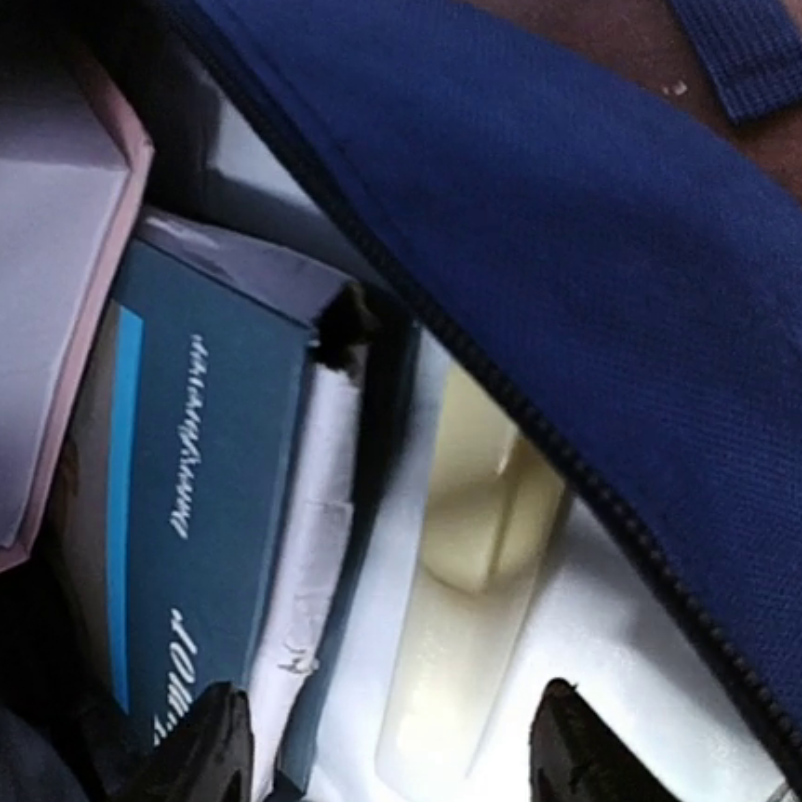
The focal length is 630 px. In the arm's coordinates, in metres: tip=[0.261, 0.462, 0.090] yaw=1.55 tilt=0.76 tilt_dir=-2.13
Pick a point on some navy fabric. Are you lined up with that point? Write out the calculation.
Navy fabric: pixel (760, 64)
Going straight down, the gripper lands at: (491, 640)
Offset right in the picture ≈ 0.051 m
Offset up in the picture ≈ 0.118 m
Picture right, in the arm's axes = (cos(yaw), sin(yaw)) = (cos(1.55), sin(1.55)) = (0.021, 1.000)
Picture up, in the arm's axes = (-sin(yaw), cos(yaw)) = (-1.000, 0.021)
Move = offset right × picture right + offset up × picture up = 0.051 × (0.021, 1.000) + 0.118 × (-1.000, 0.021) = (-0.117, 0.053) m
Target = tip + move = (0.261, 0.462) + (-0.117, 0.053) = (0.144, 0.515) m
Distance to move = √((-0.117)² + 0.053²) = 0.128 m
Lined up (within 0.02 m)? 0.128 ≥ 0.02, so no
